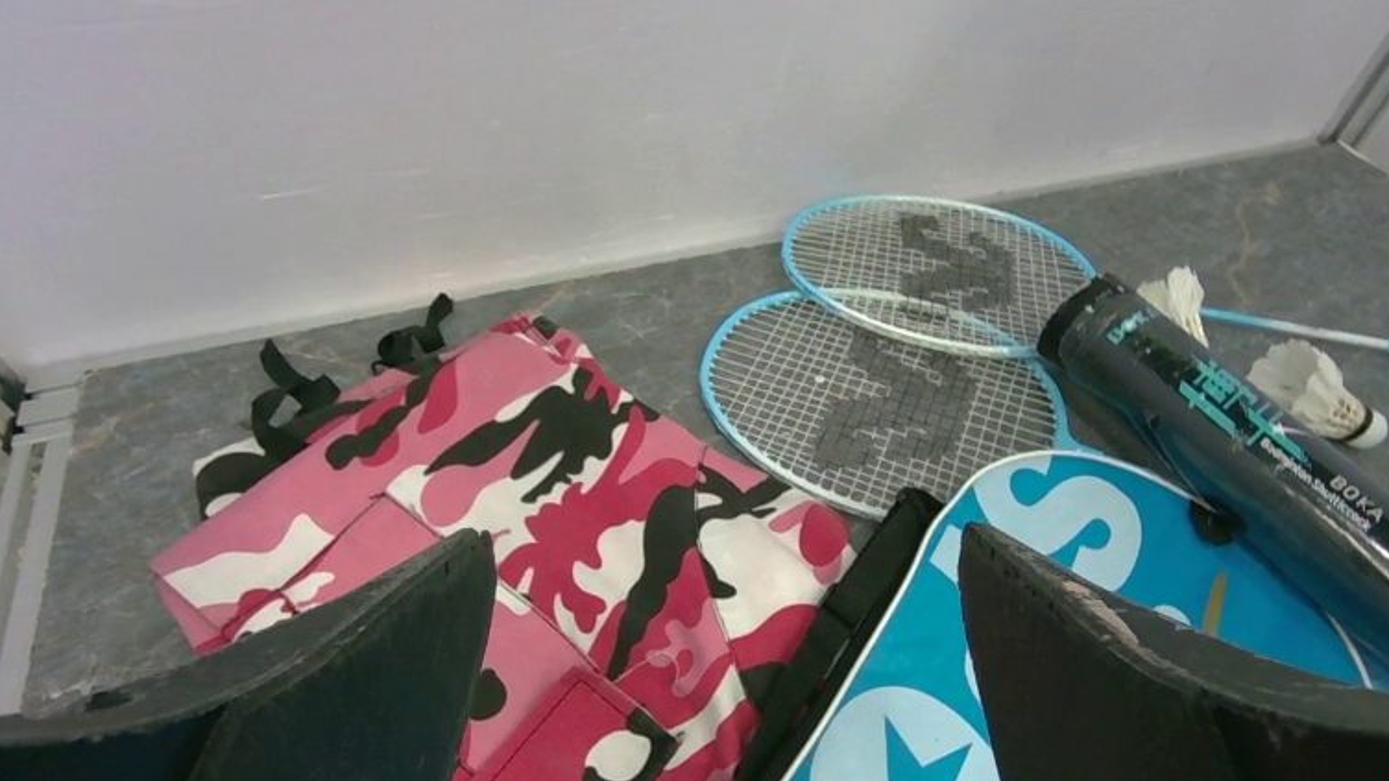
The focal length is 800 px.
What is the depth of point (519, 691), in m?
0.368
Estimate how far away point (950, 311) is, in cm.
58.1
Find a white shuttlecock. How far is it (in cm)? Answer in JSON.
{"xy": [1295, 373], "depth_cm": 51.0}
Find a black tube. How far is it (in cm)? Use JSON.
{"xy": [1356, 549], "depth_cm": 39.7}
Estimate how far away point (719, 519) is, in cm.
43.1
